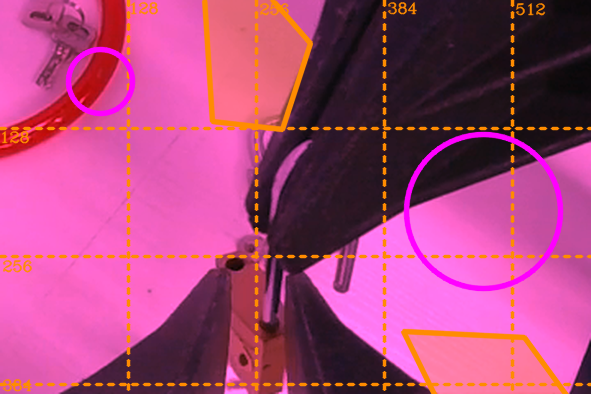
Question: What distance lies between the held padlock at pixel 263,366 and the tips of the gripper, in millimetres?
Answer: 22 mm

